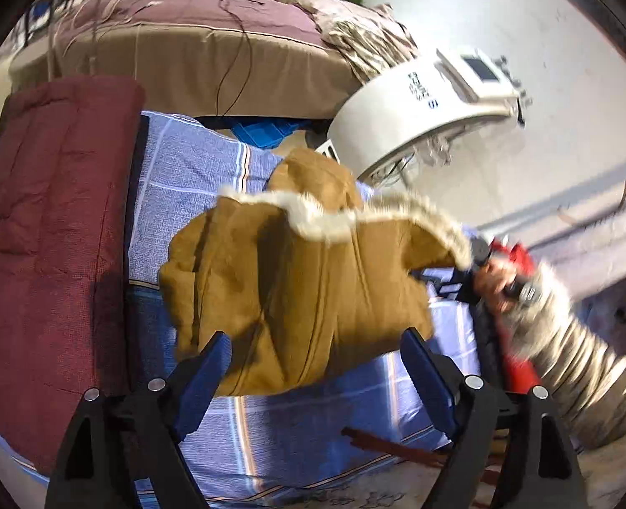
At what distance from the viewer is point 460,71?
67.3 cm

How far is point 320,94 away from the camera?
3.646ft

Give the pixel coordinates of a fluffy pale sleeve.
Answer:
[579, 357]

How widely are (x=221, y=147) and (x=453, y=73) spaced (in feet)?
3.082

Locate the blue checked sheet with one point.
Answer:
(183, 177)

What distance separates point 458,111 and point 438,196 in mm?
653

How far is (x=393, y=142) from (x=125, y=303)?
99.9 centimetres

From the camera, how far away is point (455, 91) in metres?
0.734

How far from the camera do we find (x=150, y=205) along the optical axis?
1.023 feet

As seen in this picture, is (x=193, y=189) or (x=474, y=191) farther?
(x=474, y=191)

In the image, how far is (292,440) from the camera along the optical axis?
30.6 centimetres

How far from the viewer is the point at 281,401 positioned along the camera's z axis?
0.323m

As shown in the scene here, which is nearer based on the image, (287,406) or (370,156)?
(287,406)

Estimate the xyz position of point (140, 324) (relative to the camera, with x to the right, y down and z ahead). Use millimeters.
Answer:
(-217, 87, 260)

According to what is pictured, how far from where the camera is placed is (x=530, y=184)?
0.857 meters

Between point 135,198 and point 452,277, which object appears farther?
point 452,277

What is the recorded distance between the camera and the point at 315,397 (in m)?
0.350

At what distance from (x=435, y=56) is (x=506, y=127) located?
0.510 meters

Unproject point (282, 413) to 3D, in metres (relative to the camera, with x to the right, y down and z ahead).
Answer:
(-0.045, 0.228, 0.316)
